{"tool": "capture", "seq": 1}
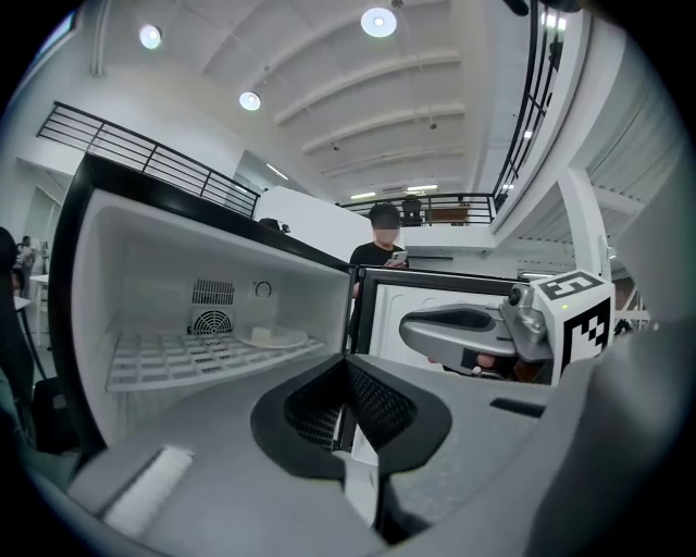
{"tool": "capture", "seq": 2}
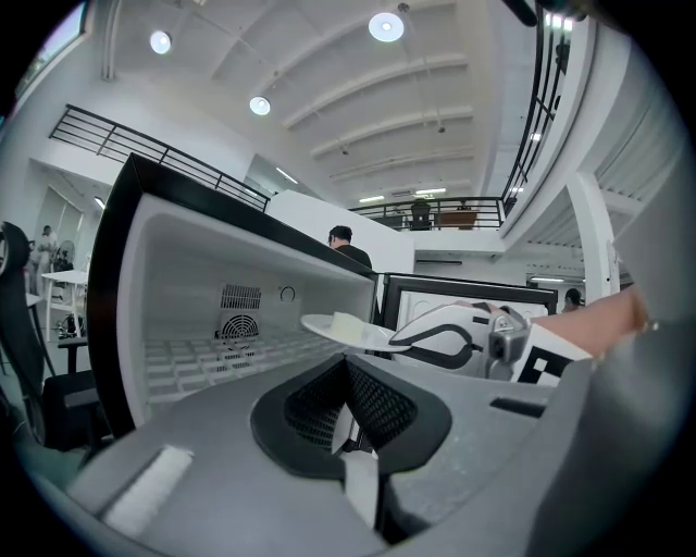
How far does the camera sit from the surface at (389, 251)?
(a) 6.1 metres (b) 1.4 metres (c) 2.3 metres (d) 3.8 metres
c
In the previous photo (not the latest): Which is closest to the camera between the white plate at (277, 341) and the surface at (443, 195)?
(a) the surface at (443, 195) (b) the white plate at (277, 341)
b
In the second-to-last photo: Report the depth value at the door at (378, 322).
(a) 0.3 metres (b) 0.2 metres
a
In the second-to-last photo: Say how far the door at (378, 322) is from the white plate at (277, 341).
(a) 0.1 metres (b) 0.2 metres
b
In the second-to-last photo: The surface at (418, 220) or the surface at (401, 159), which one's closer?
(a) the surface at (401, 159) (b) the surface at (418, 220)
b
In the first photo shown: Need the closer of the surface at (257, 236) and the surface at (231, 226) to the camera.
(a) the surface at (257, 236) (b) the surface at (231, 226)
b
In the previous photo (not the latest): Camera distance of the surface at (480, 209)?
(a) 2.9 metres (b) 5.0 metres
a
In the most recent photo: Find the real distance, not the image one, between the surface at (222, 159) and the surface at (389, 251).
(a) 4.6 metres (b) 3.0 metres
a
